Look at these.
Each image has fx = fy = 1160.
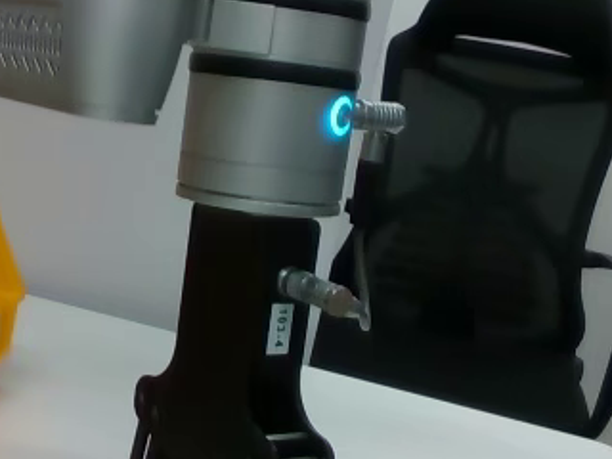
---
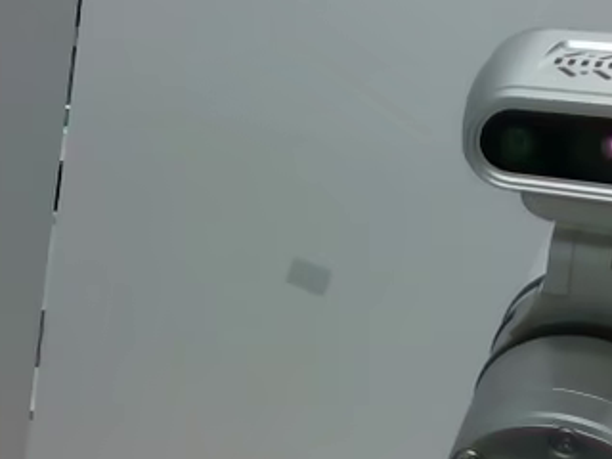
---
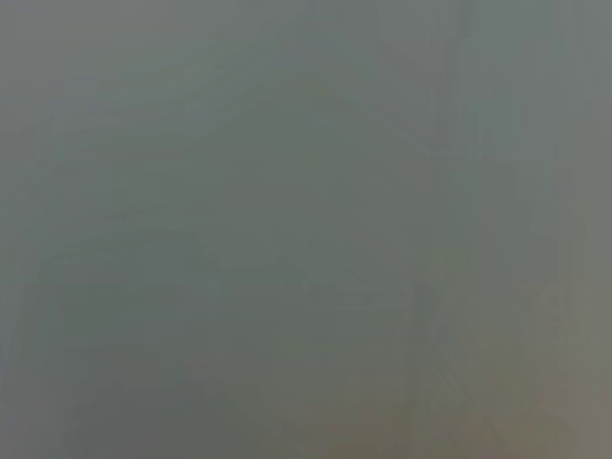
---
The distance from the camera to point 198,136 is 46 centimetres.
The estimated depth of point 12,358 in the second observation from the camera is 82 centimetres.
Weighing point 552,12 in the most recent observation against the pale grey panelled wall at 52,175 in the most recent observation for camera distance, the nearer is the pale grey panelled wall at 52,175 in the most recent observation.
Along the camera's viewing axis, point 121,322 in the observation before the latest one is 85 centimetres out.
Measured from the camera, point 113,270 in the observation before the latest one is 85 centimetres away.
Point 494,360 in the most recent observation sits 62 centimetres from the camera.
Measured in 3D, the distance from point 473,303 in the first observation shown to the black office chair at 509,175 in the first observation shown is 26 centimetres.
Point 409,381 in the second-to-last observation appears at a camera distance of 83 centimetres.
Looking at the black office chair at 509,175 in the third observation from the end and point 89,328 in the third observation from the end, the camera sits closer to point 89,328 in the third observation from the end.
